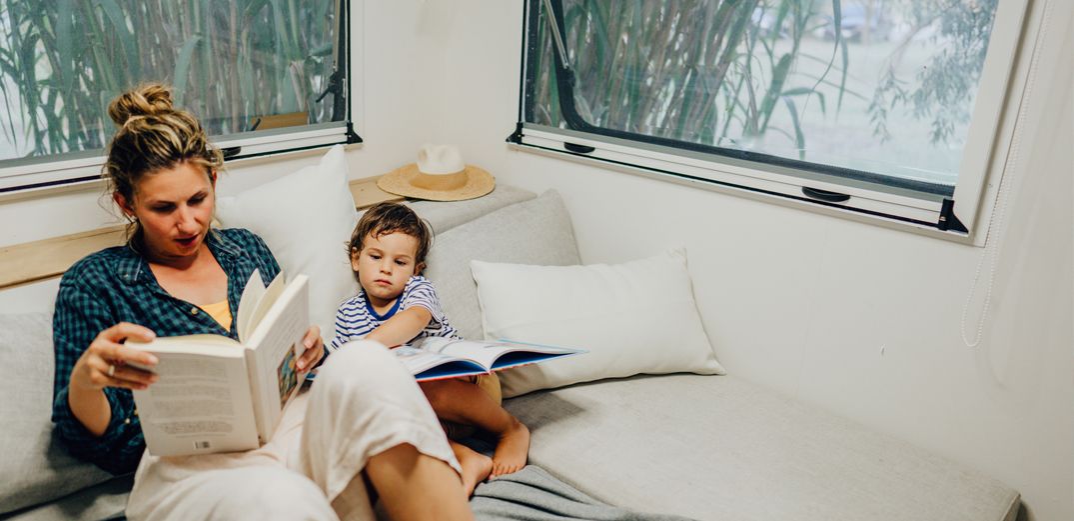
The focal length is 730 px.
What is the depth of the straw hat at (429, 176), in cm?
223.8
